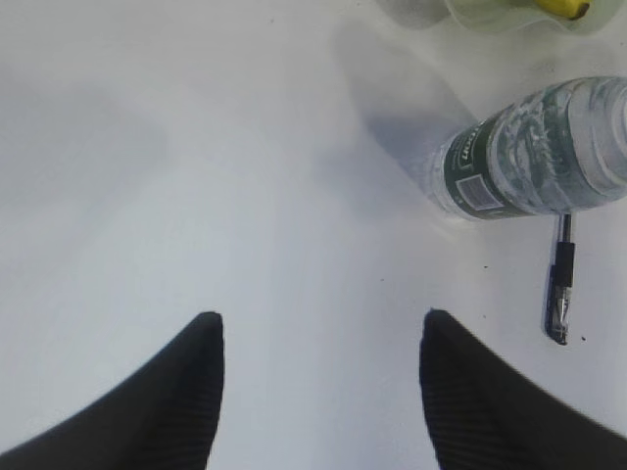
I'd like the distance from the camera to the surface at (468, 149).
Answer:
26 centimetres
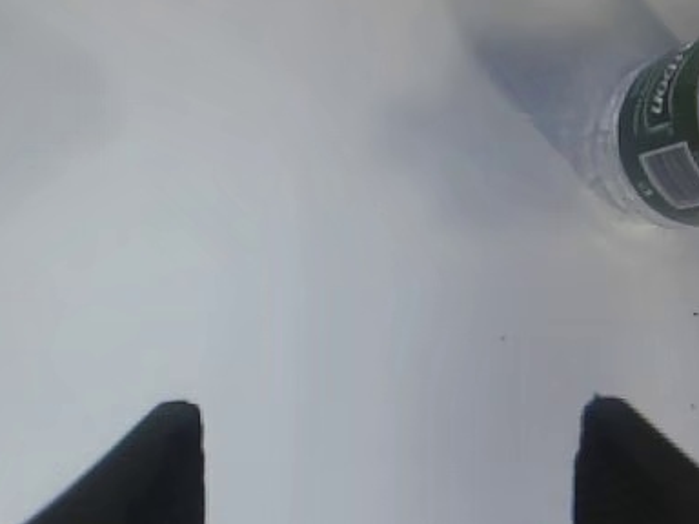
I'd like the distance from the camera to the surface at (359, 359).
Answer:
31 centimetres
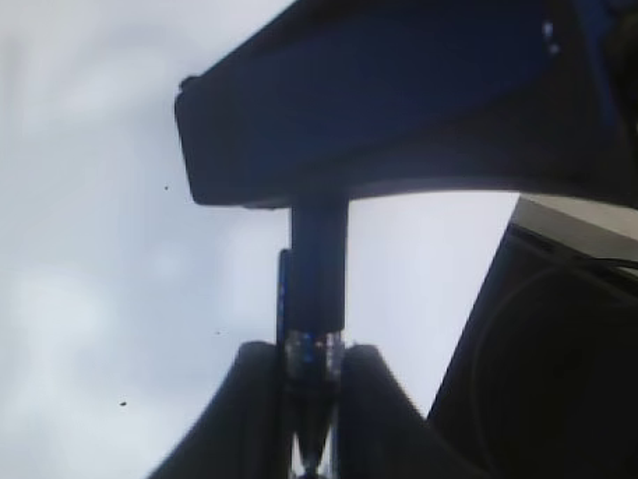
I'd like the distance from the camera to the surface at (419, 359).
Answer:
35 centimetres
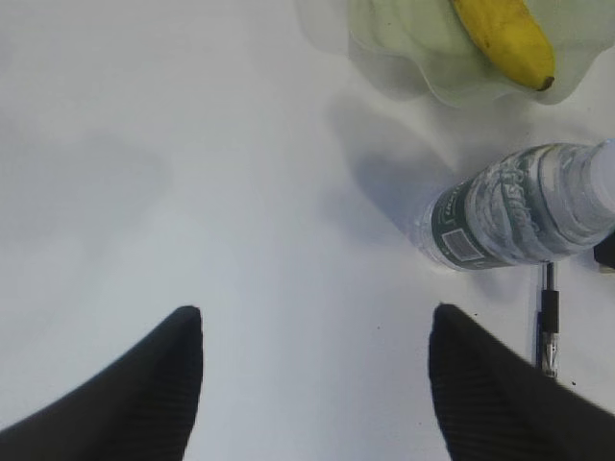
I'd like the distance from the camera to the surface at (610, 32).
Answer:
34 centimetres
